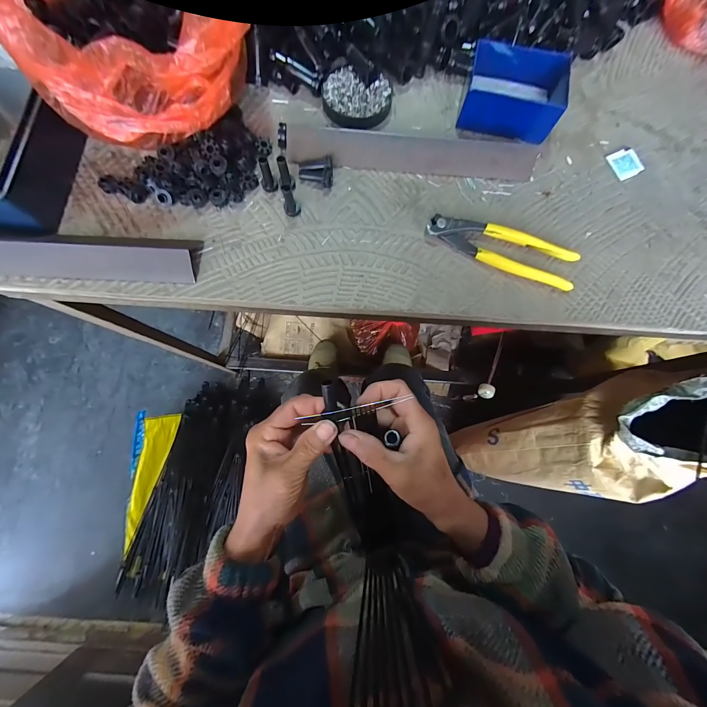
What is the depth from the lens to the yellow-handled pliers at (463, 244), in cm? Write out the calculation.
Edge pixels: (425, 229), (572, 283)
Actual size across the line of sight ≈ 17.1 cm
Size in the image = √((572 − 425)² + (283 − 229)²) = 157 px
Focal length ≈ 310 px
Distance = focal length × actual size / size in the image = 310 × 17.1 / 157 = 33.8 cm
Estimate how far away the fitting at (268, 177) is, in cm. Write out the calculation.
Edge pixels: (260, 157), (273, 192)
Actual size across the line of sight ≈ 4.1 cm
Size in the image = √((273 − 260)² + (192 − 157)²) = 37 px
Distance = focal length × actual size / size in the image = 310 × 4.1 / 37 = 34.4 cm
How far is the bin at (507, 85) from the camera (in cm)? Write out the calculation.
Edge pixels: (469, 83), (568, 102)
Actual size across the line of sight ≈ 11.7 cm
Size in the image = √((568 − 469)² + (102 − 83)²) = 101 px
Distance = focal length × actual size / size in the image = 310 × 11.7 / 101 = 35.9 cm
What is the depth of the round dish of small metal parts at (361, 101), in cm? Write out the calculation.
Edge pixels: (321, 97), (392, 97)
Actual size across the line of sight ≈ 8.6 cm
Size in the image = 392 − 321 = 71 px
Distance = focal length × actual size / size in the image = 310 × 8.6 / 71 = 37.5 cm
